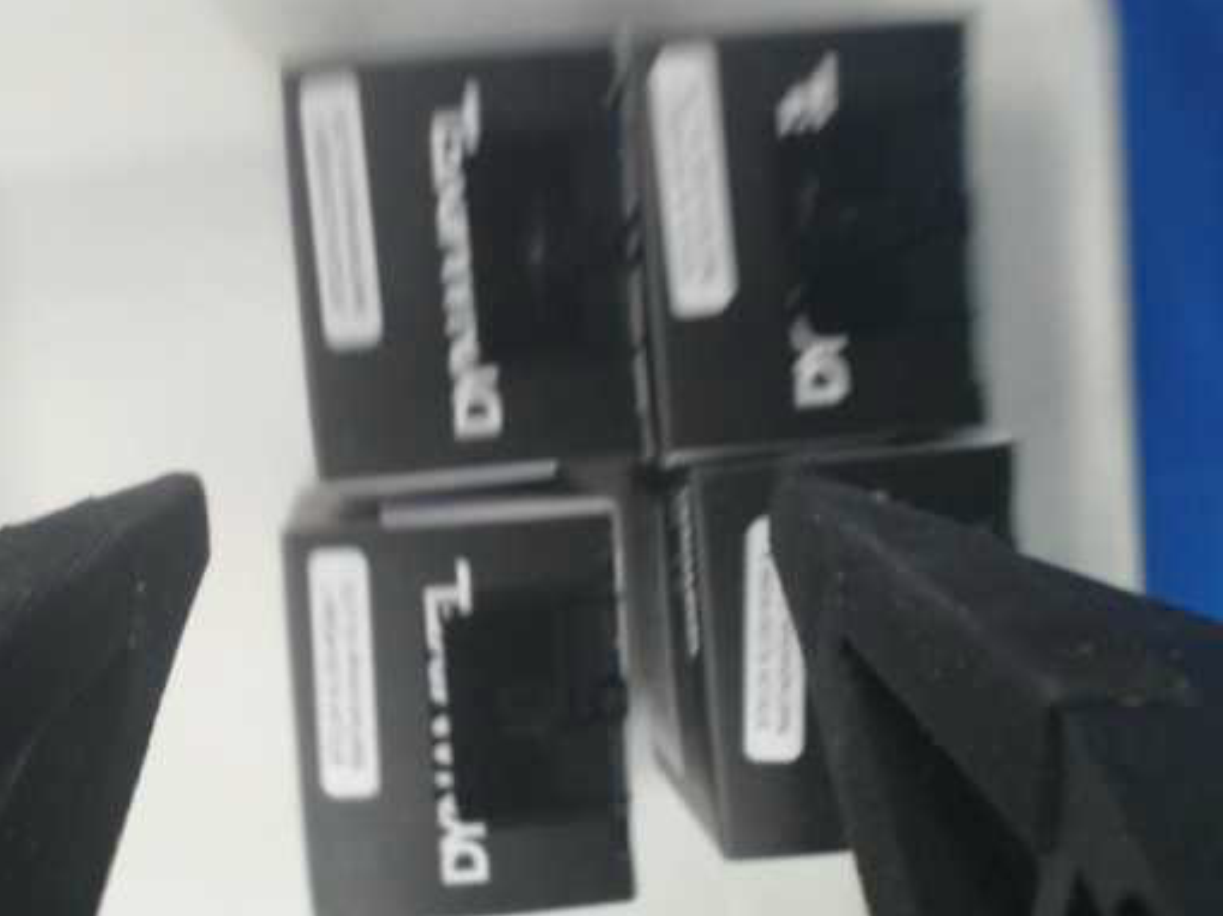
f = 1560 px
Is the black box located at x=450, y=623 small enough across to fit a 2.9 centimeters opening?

Nope

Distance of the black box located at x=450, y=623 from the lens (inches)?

Roughly 8.7 inches from the viewpoint.

